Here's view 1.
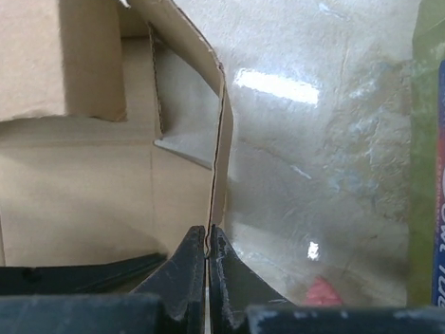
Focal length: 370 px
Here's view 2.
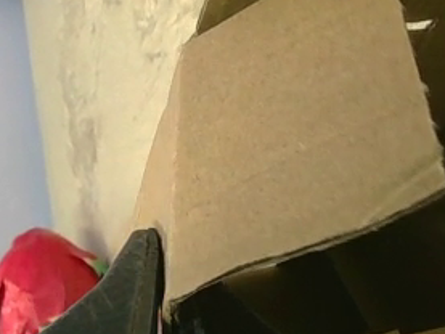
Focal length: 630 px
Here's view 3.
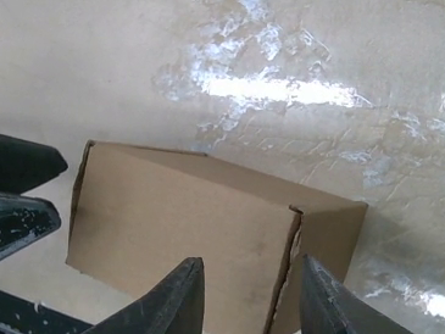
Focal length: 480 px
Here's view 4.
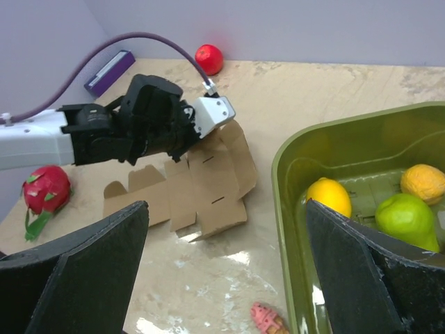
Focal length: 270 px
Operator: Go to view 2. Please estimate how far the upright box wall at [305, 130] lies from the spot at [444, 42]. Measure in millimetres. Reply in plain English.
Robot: It comes to 86 millimeters.
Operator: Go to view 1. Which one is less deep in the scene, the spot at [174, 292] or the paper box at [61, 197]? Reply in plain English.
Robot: That's the spot at [174, 292].
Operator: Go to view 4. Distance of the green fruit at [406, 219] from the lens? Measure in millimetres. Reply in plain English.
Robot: Roughly 354 millimeters.
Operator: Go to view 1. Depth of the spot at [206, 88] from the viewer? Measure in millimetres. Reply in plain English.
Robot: 210 millimeters.
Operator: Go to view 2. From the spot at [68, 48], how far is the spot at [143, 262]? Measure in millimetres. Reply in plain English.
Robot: Straight line: 455 millimeters.
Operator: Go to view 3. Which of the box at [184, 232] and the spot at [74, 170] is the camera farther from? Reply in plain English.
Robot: That's the spot at [74, 170].
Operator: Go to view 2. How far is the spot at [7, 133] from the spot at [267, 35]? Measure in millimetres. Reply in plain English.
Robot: My estimate is 619 millimeters.
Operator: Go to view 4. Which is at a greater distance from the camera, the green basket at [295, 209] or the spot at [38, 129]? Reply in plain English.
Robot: The green basket at [295, 209] is further.
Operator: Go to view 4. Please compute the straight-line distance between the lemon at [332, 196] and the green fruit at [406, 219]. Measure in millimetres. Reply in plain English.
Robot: I get 97 millimeters.
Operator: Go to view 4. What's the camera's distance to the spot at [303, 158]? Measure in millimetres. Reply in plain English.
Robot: Maybe 412 millimeters.
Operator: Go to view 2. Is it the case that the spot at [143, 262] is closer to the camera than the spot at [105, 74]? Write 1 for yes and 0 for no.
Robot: 1
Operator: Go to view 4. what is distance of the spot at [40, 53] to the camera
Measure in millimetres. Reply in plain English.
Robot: 753 millimeters or so.
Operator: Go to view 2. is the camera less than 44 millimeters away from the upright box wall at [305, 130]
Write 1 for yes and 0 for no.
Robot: 0
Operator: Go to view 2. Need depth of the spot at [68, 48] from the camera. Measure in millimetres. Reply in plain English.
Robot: About 542 millimeters.
